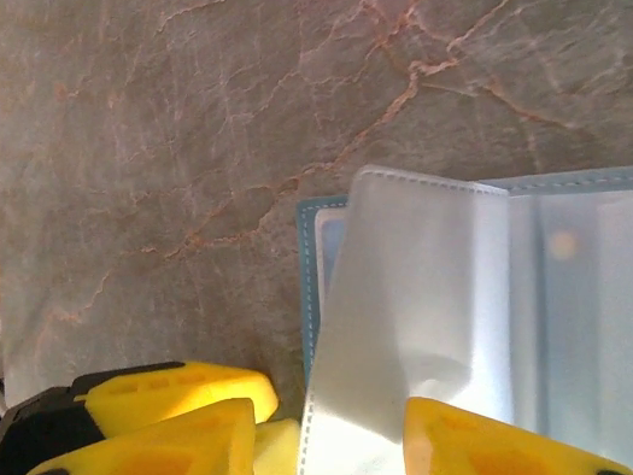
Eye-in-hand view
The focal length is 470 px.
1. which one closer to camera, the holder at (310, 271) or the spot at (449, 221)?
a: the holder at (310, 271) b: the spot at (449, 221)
b: the spot at (449, 221)
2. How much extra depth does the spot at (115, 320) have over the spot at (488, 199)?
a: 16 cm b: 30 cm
a: 16 cm
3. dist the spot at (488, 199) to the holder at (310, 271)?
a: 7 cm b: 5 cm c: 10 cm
a: 7 cm
